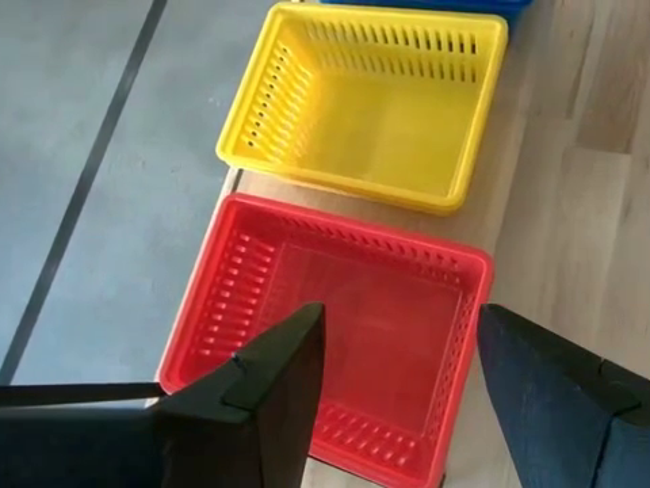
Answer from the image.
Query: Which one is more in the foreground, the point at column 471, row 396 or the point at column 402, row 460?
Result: The point at column 402, row 460.
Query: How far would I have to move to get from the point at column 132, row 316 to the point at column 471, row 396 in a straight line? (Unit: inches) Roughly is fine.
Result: 53 inches.
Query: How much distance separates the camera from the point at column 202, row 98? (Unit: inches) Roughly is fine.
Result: 61 inches.
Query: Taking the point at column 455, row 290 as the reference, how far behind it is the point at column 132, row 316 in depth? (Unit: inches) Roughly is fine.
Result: 45 inches.
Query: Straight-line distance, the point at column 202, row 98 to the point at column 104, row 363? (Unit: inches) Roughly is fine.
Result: 36 inches.
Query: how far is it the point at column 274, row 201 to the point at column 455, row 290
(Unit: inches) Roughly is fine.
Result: 5 inches.
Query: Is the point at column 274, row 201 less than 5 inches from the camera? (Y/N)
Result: N.
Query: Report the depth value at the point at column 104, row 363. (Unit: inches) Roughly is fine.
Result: 56 inches.
